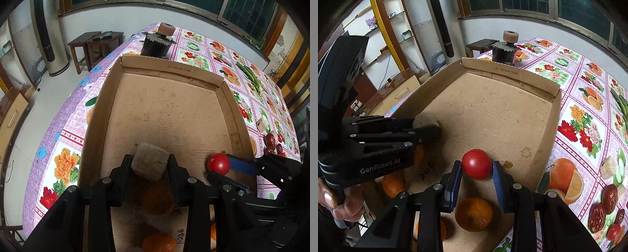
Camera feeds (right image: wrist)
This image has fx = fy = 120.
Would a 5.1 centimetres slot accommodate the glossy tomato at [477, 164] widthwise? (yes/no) Yes
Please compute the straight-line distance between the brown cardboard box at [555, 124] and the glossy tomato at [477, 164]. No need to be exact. About 10 centimetres.
